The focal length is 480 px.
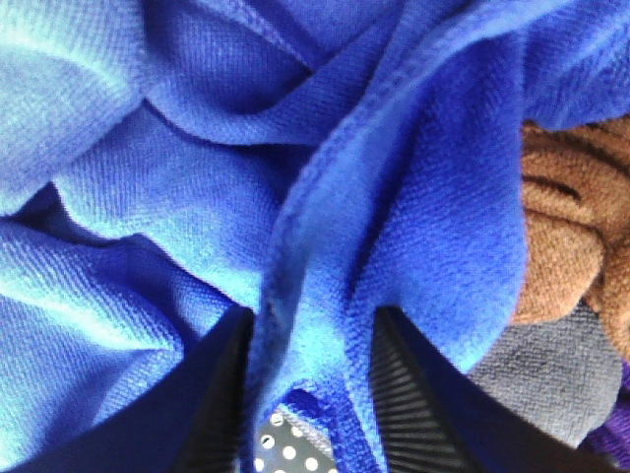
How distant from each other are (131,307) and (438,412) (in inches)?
3.67

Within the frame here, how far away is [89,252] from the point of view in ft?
0.440

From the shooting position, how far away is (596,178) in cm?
12.5

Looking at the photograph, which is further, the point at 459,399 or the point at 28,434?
the point at 28,434

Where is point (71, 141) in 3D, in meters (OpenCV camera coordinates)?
(-0.055, -0.017, 0.112)

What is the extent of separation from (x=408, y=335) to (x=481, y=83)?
57 mm

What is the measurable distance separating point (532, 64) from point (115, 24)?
0.088 meters

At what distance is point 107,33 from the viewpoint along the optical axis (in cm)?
9.5

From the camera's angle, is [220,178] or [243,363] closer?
[243,363]

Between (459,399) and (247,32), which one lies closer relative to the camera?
(459,399)

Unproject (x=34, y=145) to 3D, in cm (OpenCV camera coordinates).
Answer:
(-6.3, -1.6, 11.1)

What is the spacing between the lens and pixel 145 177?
130 mm

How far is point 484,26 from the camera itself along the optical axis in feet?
0.292

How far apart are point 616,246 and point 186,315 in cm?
12.3

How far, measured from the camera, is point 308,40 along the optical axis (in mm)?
119

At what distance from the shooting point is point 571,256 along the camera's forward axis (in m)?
0.133

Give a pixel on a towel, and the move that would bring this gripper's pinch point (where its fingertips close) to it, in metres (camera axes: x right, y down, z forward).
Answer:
[149,197], offset (-0.044, -0.036, 0.011)

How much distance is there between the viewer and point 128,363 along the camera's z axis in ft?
0.468
